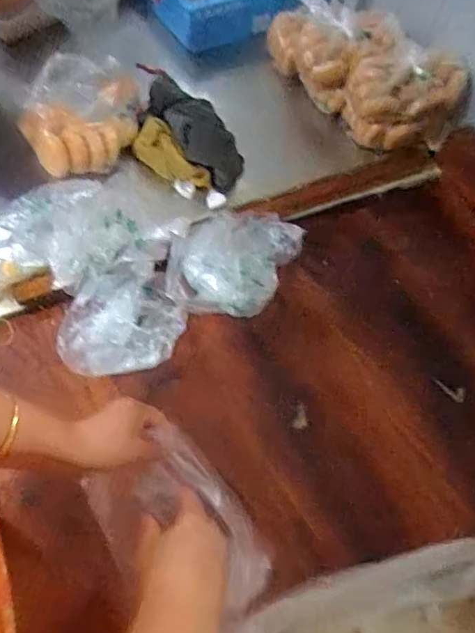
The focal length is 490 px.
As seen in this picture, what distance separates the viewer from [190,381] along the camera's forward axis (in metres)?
0.68

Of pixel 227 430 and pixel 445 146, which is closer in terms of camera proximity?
pixel 227 430

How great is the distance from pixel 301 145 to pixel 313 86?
0.554 ft

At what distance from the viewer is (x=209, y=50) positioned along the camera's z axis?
3.370 ft

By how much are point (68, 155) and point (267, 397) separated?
0.50 metres

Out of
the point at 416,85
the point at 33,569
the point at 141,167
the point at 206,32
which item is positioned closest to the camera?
the point at 33,569

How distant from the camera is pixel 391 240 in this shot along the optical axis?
0.81m

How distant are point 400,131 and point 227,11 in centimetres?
43.5

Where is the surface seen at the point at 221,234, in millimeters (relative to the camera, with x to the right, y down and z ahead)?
(-24, -123, 727)

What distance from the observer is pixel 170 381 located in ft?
2.21

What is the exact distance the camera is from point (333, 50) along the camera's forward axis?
0.80 m

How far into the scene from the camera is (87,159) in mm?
790

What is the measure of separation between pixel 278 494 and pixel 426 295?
0.39 meters

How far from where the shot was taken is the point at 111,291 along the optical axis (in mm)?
712

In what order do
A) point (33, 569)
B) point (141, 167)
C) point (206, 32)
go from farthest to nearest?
1. point (206, 32)
2. point (141, 167)
3. point (33, 569)

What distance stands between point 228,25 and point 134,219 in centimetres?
52.9

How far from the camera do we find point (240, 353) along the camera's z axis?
709mm

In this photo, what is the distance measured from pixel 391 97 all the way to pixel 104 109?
466 millimetres

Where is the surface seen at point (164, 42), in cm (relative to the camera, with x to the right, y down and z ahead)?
(-16.3, -61.5, 108.7)

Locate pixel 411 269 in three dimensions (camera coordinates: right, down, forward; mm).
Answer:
(280, -76, 777)

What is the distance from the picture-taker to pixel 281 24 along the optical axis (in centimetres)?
89.6

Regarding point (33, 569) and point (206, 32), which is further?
point (206, 32)

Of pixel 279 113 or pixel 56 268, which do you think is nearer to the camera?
pixel 56 268
